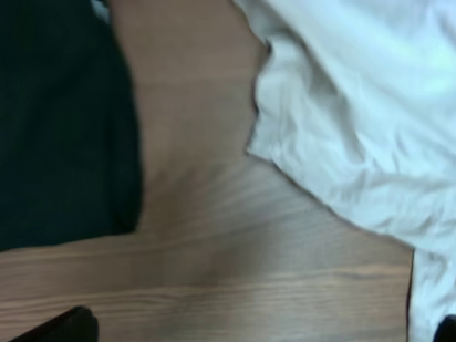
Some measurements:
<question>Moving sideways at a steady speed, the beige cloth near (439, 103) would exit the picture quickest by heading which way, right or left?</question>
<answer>right</answer>
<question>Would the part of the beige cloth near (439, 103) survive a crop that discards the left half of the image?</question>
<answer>yes</answer>
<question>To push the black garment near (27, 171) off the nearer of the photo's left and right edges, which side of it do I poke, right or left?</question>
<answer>right</answer>
